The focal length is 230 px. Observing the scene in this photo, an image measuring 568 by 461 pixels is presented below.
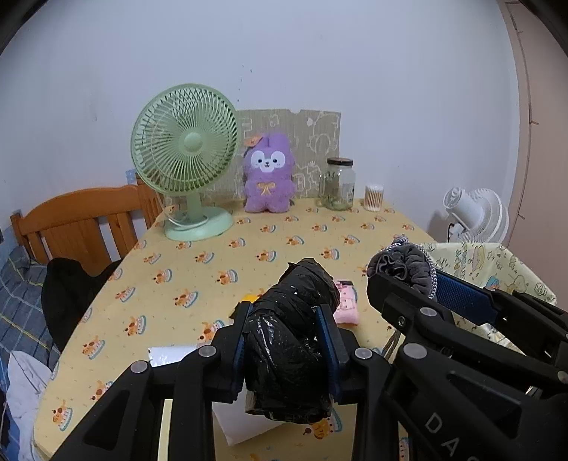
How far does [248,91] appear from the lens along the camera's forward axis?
57.2cm

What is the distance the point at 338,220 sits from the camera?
0.564 metres

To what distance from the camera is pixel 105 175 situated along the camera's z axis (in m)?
0.590

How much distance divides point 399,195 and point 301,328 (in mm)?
801

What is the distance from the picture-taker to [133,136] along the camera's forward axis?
1.020ft

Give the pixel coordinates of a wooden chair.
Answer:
(82, 223)

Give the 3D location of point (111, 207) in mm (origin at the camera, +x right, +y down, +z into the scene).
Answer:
(-578, -92, 616)

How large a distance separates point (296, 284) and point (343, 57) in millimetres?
730

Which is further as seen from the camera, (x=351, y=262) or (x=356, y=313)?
(x=351, y=262)

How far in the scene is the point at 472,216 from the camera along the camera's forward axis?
2.001 ft

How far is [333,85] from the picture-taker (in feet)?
1.923

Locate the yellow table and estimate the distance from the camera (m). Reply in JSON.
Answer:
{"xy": [205, 272], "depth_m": 0.371}

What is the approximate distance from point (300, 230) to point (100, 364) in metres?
0.454

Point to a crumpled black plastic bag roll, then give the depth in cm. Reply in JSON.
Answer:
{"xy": [291, 343], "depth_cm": 8.1}

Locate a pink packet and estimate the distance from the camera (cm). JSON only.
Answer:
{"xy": [346, 305], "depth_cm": 28.3}

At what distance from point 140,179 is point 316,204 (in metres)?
0.543

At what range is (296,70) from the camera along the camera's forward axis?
558 millimetres

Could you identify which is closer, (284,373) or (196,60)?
(284,373)

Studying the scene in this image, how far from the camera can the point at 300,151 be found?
668 mm

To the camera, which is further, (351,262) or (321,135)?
(321,135)

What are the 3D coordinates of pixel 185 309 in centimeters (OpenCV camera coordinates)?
(-13.8, 10.8, 28.8)
